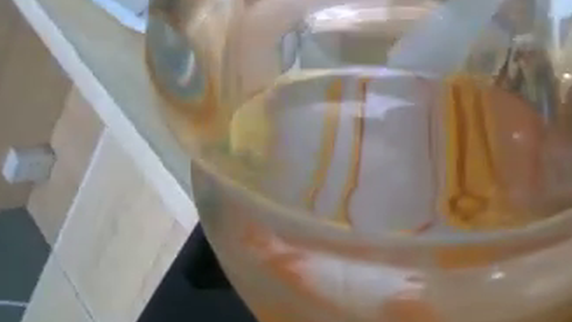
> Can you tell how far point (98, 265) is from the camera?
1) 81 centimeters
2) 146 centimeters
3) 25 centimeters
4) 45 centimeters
4
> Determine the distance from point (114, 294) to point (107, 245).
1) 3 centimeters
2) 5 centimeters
1
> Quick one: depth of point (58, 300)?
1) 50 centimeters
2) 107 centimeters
1
